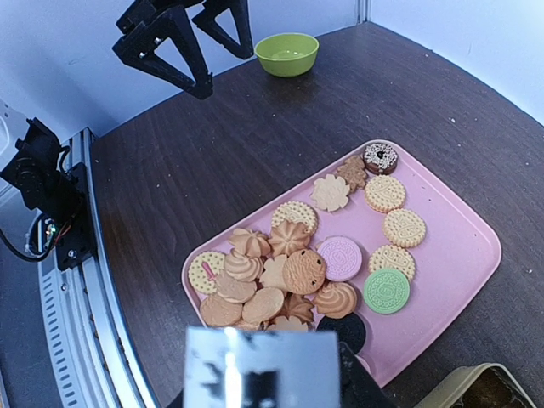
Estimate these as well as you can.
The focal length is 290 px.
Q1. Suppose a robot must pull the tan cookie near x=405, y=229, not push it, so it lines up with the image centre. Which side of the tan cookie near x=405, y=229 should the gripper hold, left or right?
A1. left

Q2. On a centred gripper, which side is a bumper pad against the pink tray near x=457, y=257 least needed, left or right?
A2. left

